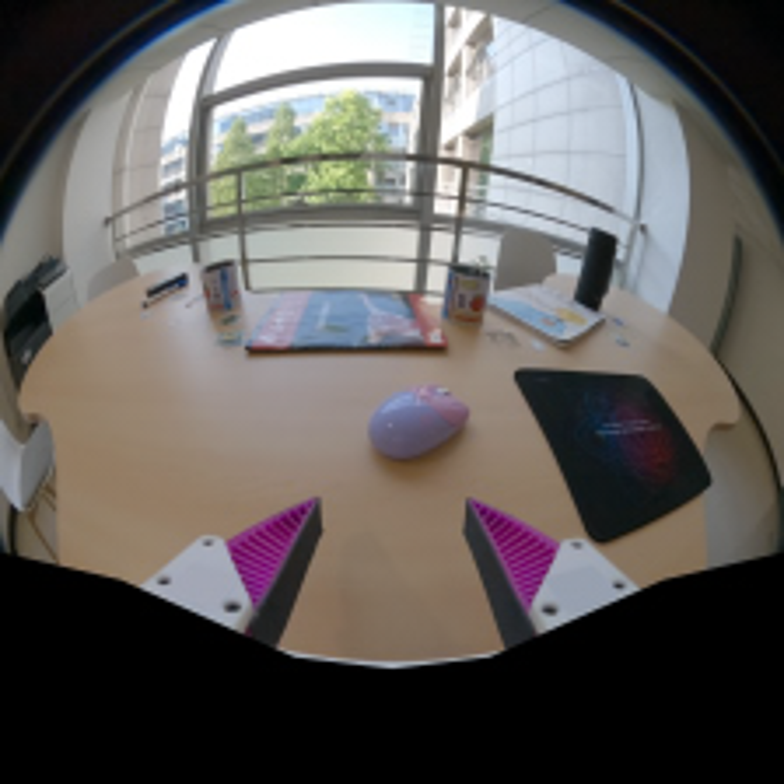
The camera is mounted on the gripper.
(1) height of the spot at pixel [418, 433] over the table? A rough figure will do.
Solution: 23 mm.
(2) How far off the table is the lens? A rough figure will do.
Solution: 212 mm.
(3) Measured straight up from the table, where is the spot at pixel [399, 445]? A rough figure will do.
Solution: 16 mm.
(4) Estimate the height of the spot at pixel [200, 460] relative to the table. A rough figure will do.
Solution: 0 mm.
